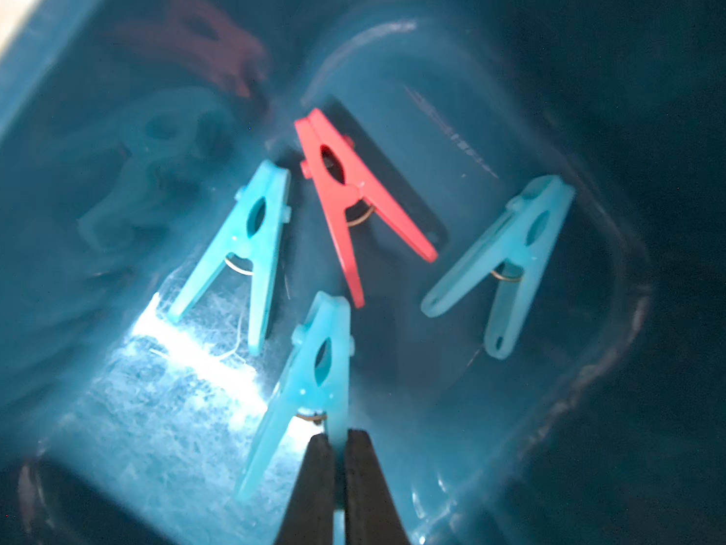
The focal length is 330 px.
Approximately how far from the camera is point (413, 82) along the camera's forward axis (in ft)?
0.362

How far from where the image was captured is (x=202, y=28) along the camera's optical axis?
0.059 meters

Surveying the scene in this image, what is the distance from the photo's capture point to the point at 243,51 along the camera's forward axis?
7.4 cm

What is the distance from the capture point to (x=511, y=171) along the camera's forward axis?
0.391 feet

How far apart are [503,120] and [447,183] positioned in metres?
0.027

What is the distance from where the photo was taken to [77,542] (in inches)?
4.34

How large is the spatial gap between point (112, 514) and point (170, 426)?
1.57 inches

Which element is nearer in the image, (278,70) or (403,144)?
(278,70)

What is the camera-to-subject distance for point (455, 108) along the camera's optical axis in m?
0.113

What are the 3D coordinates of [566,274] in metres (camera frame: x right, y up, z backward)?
(0.073, -0.001, -0.127)

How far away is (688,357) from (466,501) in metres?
0.087

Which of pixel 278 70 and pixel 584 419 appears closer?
pixel 278 70

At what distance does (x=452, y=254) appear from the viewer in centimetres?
12.0

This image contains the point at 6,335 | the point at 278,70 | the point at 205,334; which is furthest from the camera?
the point at 205,334

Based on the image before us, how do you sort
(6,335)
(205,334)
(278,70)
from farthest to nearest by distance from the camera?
(205,334) → (278,70) → (6,335)

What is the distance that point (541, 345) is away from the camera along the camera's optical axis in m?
0.130

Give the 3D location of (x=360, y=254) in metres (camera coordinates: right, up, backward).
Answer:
(-0.001, 0.006, -0.116)

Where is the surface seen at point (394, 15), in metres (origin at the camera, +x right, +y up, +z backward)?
(0.009, 0.075, -0.104)

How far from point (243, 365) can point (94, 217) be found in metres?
0.066

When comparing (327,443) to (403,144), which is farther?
(403,144)

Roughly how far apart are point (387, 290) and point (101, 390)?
107mm

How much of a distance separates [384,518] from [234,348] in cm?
7.2

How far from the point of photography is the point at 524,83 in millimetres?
111
